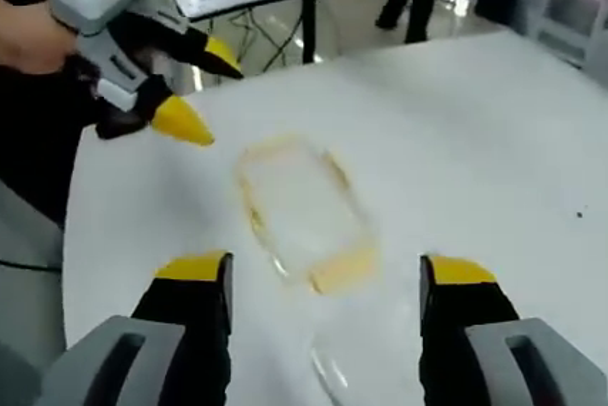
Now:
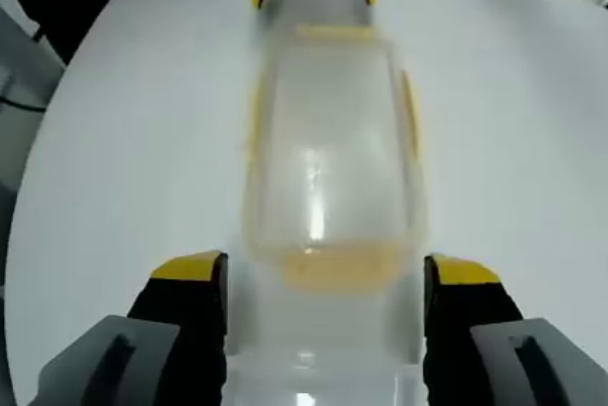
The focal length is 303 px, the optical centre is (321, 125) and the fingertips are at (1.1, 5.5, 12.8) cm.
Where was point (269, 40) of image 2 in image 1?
[229, 165]
